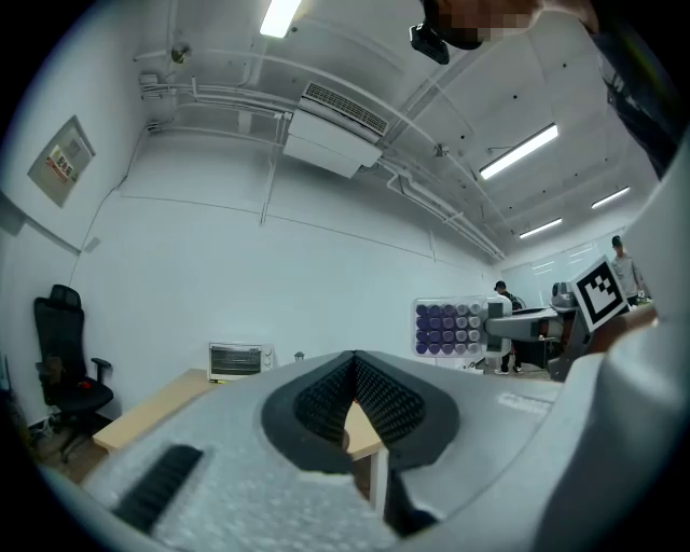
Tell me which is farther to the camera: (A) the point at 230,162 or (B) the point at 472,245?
(B) the point at 472,245

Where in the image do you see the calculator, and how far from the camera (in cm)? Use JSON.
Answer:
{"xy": [452, 327], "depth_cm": 21.0}

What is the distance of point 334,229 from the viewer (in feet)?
5.624

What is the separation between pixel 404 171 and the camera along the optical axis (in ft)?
5.651

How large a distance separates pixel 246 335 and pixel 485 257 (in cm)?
601.3

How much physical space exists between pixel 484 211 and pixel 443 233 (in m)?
1.734

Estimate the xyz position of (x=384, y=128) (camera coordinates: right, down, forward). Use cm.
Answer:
(36.4, -144.0, 127.6)

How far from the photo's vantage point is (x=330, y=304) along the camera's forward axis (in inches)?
57.89

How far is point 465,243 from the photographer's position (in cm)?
345.5

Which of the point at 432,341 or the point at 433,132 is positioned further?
the point at 433,132

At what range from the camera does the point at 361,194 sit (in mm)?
2068

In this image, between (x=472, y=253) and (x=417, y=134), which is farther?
(x=472, y=253)

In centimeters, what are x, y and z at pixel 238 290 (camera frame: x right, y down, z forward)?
(-85.3, 13.2, 113.4)

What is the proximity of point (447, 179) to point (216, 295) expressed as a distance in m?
3.789

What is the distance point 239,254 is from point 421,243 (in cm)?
241.6

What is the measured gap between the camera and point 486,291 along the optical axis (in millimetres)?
3545

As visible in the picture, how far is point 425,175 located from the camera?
199.8 cm

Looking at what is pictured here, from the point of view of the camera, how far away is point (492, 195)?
245.0 centimetres
